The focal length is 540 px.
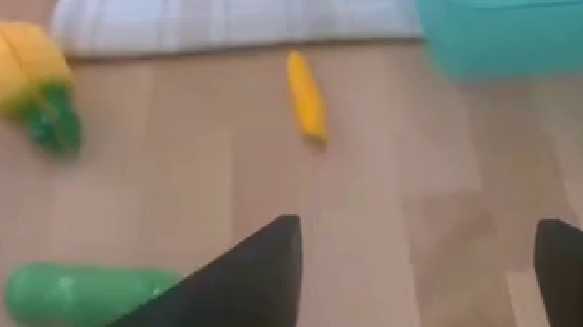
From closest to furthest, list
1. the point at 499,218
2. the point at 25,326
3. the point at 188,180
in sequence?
the point at 25,326
the point at 499,218
the point at 188,180

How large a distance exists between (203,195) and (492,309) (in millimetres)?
165

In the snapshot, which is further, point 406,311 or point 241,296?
point 406,311

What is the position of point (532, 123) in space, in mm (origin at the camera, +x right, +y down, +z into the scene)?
(147, -24, 313)

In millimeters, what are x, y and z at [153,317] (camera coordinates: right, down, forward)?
(-17, 19, 70)

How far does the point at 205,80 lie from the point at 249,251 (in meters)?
0.262

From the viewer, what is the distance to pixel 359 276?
0.277m

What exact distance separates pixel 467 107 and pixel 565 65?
6.9 cm

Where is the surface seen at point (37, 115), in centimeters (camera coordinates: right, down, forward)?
(-13.2, -2.5, 30.4)

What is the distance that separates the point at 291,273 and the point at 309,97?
0.762ft

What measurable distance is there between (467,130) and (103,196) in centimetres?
20.9

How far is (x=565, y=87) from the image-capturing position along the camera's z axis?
12.71 inches

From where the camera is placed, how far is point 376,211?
0.962 ft

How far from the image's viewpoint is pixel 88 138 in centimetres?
32.4

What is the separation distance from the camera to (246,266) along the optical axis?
83mm

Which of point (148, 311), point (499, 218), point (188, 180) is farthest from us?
point (188, 180)

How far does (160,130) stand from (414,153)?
148mm

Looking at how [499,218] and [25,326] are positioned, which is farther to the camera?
[499,218]

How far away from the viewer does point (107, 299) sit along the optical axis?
25.0 cm

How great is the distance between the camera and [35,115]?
30.4 cm

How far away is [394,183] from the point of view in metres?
0.301

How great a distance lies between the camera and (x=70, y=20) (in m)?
0.354

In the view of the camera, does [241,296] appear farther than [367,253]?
No
